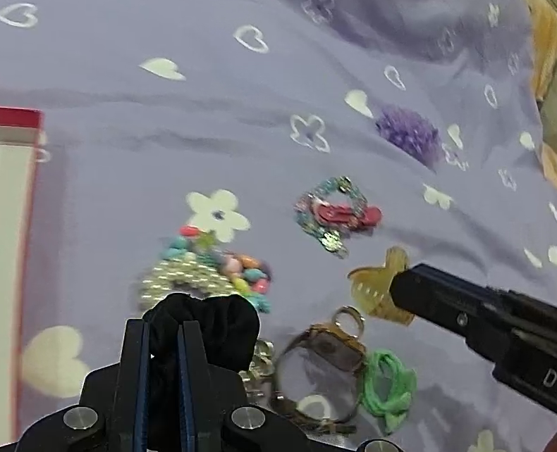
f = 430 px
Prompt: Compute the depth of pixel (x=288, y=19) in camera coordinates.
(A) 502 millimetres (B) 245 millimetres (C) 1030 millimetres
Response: A

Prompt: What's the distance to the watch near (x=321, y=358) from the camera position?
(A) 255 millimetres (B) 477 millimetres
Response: A

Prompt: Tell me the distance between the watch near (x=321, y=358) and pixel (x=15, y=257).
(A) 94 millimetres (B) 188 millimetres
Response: B

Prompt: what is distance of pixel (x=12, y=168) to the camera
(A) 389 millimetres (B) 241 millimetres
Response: B

